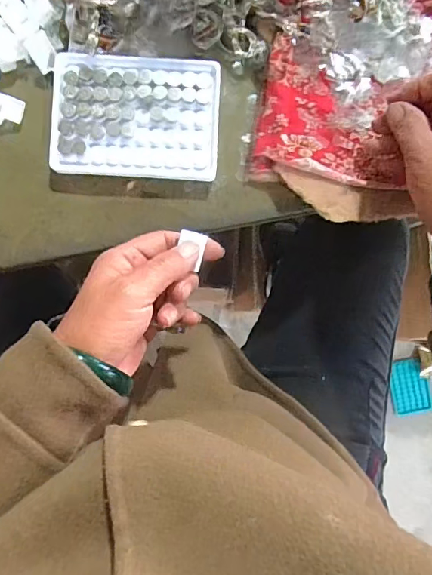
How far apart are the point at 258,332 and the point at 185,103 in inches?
10.30

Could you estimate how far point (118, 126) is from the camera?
1.142 feet

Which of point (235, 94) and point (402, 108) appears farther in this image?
point (235, 94)

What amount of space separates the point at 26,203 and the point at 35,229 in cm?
2.2

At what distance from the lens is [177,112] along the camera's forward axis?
350 mm

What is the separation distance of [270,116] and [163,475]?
0.276 metres

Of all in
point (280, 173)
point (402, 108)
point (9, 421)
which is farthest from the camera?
point (280, 173)

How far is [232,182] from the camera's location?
365 mm

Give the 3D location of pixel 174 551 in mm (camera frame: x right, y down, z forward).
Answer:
(-18, 113, 189)

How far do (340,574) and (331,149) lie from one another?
292mm

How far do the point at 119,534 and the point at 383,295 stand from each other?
321 mm

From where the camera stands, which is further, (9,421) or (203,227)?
(203,227)

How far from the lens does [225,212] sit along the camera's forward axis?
0.362 meters

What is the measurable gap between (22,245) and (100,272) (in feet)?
0.347

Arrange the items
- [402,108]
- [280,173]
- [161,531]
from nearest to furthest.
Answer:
[161,531] < [402,108] < [280,173]

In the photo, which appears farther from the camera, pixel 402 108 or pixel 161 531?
pixel 402 108

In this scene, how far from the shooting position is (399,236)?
1.363 ft

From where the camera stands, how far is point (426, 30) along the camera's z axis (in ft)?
1.158

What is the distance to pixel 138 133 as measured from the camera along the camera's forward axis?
35.1 cm

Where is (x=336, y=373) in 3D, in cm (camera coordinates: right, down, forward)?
(11.6, 8.4, 42.6)

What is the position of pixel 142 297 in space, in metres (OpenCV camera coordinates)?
(-0.046, 0.006, 0.276)

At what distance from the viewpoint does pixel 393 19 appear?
0.351 m

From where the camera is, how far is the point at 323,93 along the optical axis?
1.161 ft
